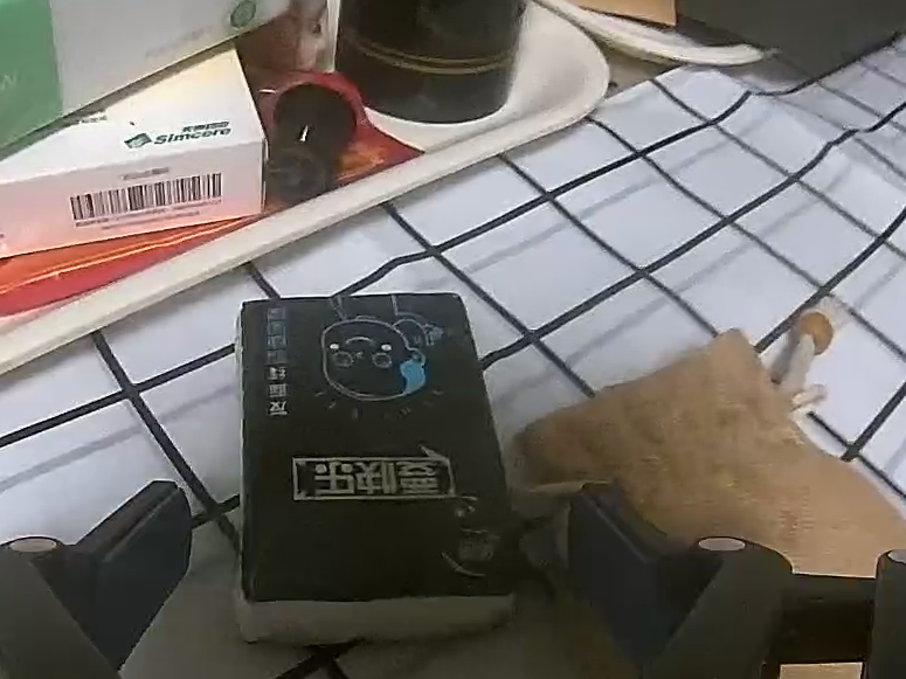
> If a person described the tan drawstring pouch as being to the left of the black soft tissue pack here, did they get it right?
No.
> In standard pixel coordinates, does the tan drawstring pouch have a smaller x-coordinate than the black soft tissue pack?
No.
